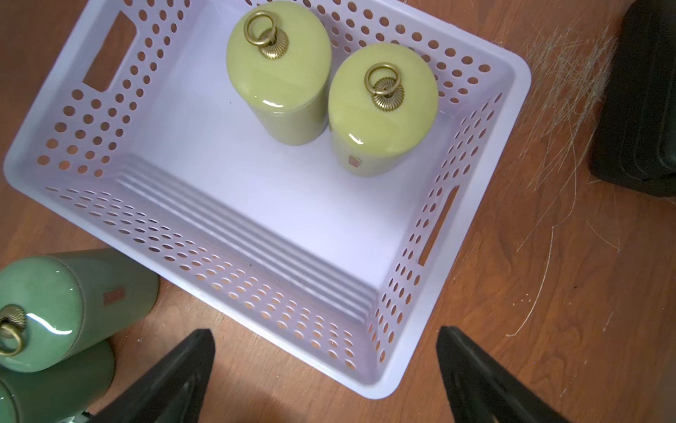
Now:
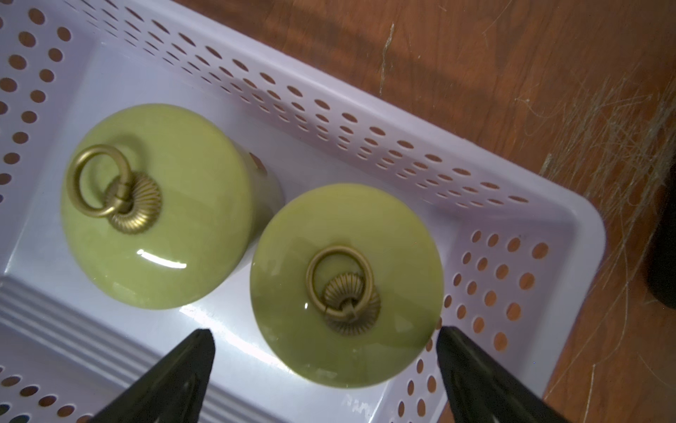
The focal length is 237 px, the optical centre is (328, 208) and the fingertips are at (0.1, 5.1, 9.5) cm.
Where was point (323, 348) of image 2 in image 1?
[370, 119]
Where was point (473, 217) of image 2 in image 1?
[461, 110]
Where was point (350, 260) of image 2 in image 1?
[390, 71]
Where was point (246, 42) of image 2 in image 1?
out of view
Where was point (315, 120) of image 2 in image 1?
[359, 35]
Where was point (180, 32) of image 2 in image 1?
out of view
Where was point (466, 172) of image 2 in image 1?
[453, 51]
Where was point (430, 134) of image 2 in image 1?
[431, 21]
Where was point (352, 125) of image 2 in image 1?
[384, 29]
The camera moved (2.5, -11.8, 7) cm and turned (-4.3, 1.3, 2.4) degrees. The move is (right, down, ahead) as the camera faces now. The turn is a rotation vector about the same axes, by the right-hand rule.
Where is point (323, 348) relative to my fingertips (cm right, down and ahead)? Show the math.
In image 1: (370, 119)
Lens distortion: small, but non-square pixels can throw off triangulation
Depth: about 9.0 cm
Right of the camera: about -0.2 cm
Down from the camera: about 5.0 cm
Offset = (right, down, depth) - fingertips = (-0.2, 5.0, 9.0) - (0.1, 5.1, 9.5) = (-0.3, -0.1, -0.5) cm
Between the fingers? yes
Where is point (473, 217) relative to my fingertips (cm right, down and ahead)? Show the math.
In image 1: (461, 110)
Lens distortion: small, but non-square pixels can throw off triangulation
Depth: about 15.9 cm
Right of the camera = (x - centre x) * depth / focal length = (473 - 328) * 15.9 / 237 = 9.7 cm
Down from the camera = (y - centre y) * depth / focal length = (217 - 208) * 15.9 / 237 = 0.6 cm
Offset = (right, down, depth) - fingertips = (9.7, 0.6, 15.9) - (0.1, 5.1, 9.5) = (9.6, -4.5, 6.4) cm
Between the fingers? no
